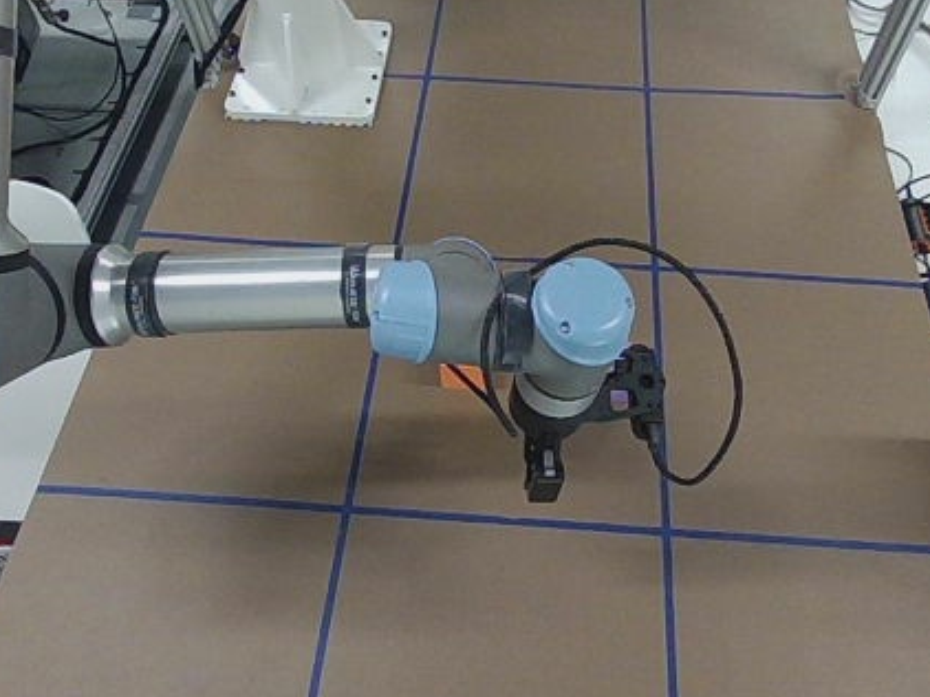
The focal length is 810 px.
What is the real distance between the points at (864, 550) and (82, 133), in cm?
230.8
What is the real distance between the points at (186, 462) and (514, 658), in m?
0.485
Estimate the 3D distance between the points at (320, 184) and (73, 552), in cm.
63.3
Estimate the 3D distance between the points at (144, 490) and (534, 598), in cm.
50.9
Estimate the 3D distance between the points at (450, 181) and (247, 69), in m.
0.447
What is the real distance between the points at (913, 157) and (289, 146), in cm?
112.7
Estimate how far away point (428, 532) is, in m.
1.001
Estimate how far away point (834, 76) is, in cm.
148.0
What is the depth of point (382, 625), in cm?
94.3
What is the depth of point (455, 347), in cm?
60.5
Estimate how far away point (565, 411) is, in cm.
68.4
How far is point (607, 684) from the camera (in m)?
0.906
